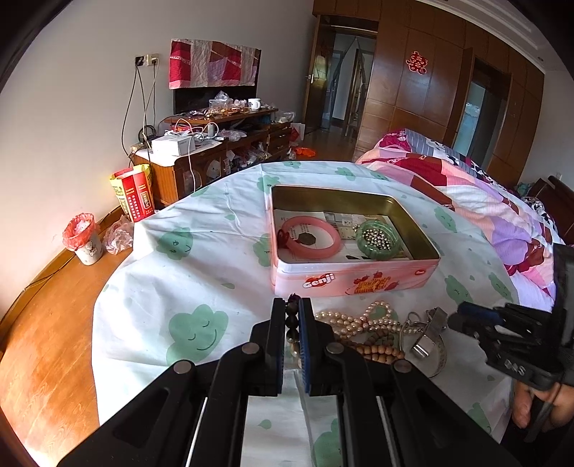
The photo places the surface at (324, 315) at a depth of 20 cm.
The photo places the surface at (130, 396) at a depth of 11 cm.
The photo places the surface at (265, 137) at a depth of 166 cm.
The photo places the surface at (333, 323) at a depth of 19 cm.
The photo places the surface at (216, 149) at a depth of 118 cm.
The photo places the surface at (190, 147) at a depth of 98 cm.
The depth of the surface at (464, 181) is 66 cm.
